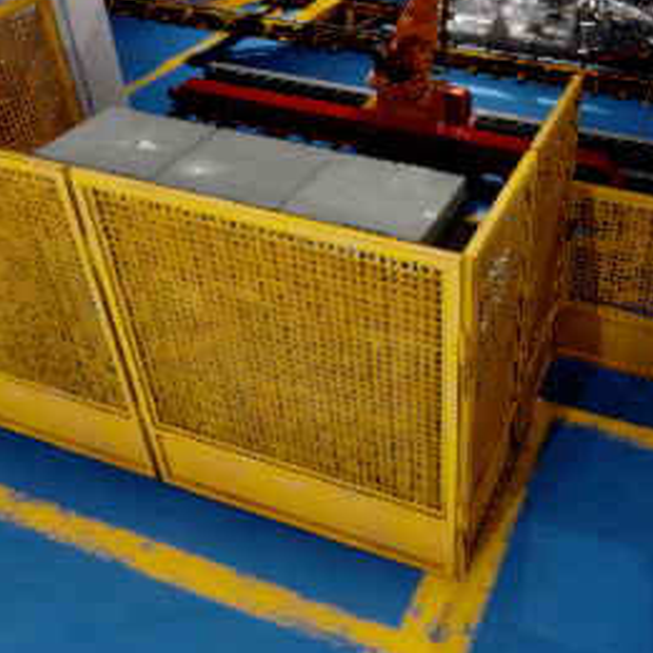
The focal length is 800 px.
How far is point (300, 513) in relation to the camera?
503cm

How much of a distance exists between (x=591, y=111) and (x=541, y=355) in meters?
4.61

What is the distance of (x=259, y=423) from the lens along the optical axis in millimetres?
4831

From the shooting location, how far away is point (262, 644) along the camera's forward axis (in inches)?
180

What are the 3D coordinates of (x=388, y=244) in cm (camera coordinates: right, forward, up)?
(28, 334, 35)

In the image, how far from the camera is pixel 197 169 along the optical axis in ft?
13.3

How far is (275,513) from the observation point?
5115mm

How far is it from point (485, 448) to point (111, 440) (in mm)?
2409

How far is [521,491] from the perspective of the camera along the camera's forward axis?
200 inches

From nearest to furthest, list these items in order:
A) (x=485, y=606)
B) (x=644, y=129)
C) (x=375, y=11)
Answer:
(x=485, y=606)
(x=644, y=129)
(x=375, y=11)

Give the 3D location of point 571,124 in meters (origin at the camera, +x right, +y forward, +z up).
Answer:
(1.50, 4.61, 1.24)

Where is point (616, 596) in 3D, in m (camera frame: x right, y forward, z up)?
(1.65, 4.46, -1.50)

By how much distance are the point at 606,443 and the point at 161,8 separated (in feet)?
31.6

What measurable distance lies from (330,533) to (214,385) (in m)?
1.11

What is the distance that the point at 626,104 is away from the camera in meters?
8.99

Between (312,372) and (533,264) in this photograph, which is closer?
(312,372)

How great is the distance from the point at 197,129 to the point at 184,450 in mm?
1958

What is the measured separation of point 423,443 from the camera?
13.4ft

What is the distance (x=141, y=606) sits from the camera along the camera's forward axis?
4845mm

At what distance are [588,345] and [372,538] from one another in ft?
7.09

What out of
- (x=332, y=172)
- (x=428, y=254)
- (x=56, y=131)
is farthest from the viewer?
(x=56, y=131)

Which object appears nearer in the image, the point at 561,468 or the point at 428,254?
the point at 428,254

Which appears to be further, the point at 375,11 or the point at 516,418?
the point at 375,11
